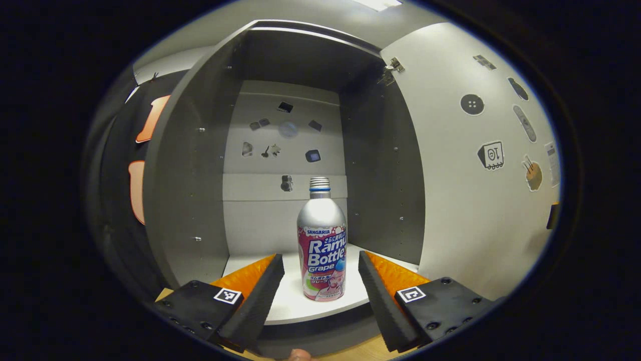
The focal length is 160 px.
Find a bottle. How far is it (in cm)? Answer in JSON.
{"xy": [322, 240], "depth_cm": 17.6}
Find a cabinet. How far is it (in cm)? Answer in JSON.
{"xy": [200, 165], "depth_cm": 18.7}
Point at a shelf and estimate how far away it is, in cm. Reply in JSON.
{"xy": [293, 301], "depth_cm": 16.8}
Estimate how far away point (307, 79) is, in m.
0.439
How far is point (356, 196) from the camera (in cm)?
43.4
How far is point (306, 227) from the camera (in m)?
0.183
